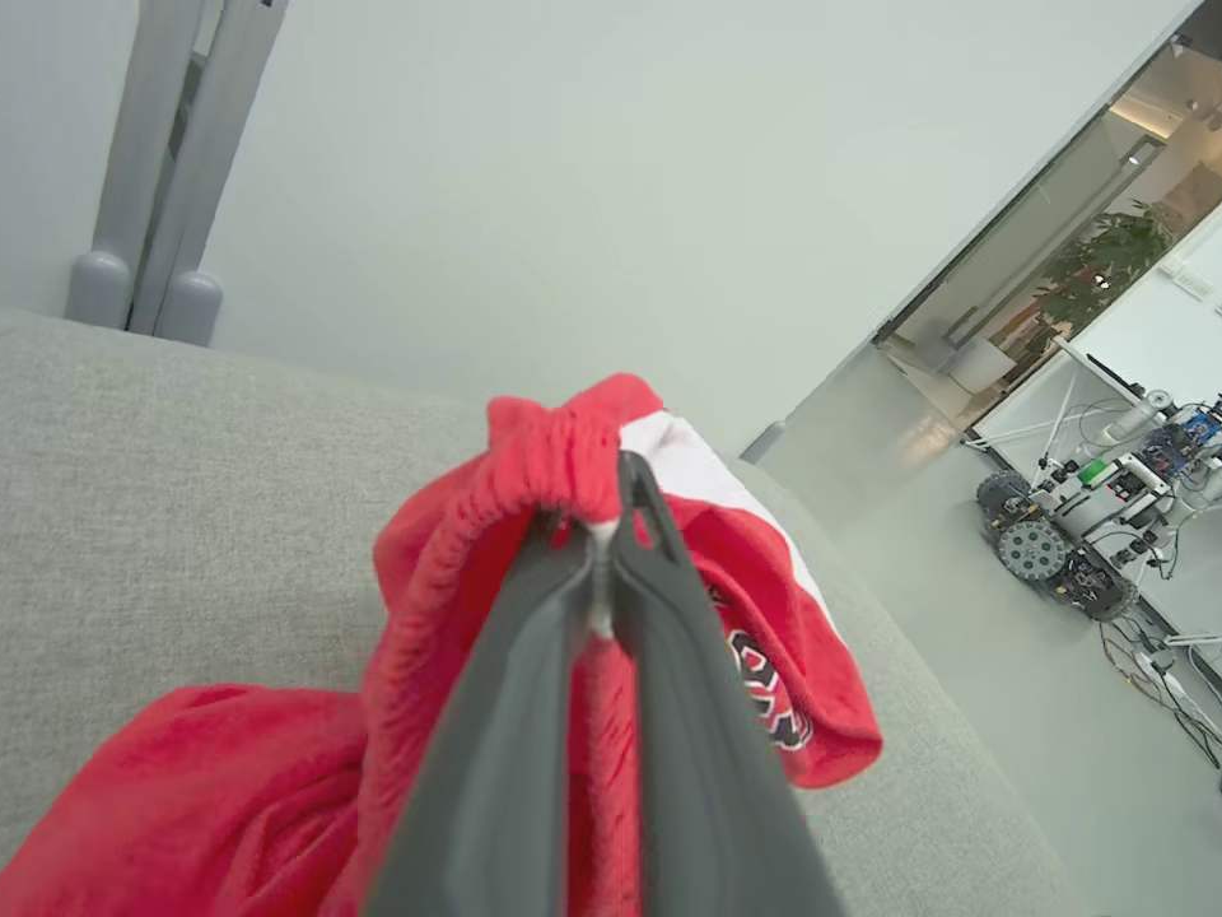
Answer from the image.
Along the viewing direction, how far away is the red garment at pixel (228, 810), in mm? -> 152
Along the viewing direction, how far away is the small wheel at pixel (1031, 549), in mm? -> 2180
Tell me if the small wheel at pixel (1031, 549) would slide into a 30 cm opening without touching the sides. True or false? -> True.
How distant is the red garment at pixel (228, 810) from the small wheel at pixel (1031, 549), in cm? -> 265.6
